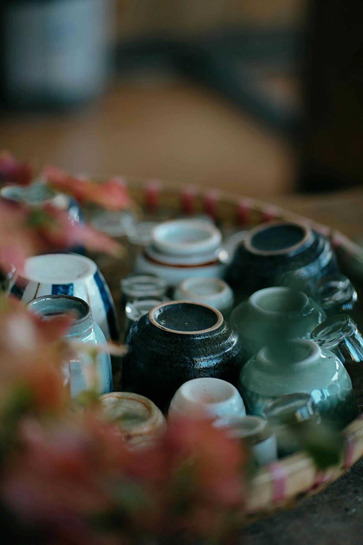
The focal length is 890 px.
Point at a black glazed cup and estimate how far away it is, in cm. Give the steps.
Pixel: (179, 350)
Opposite edges: (122, 369), (233, 331)
Apparent size = √((233 − 122)² + (369 − 331)²) = 117 px
Actual size ≈ 8.4 cm
Distance = focal length × actual size / apparent size = 890 × 8.4 / 117 = 63.9 cm
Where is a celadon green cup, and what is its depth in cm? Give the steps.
Pixel: (298, 378)
Opposite edges: (242, 367), (352, 391)
Apparent size = √((352 − 242)² + (391 − 367)²) = 113 px
Actual size ≈ 7.7 cm
Distance = focal length × actual size / apparent size = 890 × 7.7 / 113 = 60.6 cm
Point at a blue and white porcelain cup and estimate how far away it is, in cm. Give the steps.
Pixel: (67, 284)
Opposite edges: (24, 266), (114, 307)
Apparent size = √((114 − 24)² + (307 − 266)²) = 99 px
Actual size ≈ 7.8 cm
Distance = focal length × actual size / apparent size = 890 × 7.8 / 99 = 70.1 cm
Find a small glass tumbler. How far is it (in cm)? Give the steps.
Pixel: (289, 418)
Opposite edges: (279, 456), (300, 393)
Apparent size = √((300 − 279)² + (456 − 393)²) = 66 px
Actual size ≈ 4.4 cm
Distance = focal length × actual size / apparent size = 890 × 4.4 / 66 = 59.3 cm
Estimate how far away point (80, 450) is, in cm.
48.6
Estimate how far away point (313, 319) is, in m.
0.676
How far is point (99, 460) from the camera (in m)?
0.483
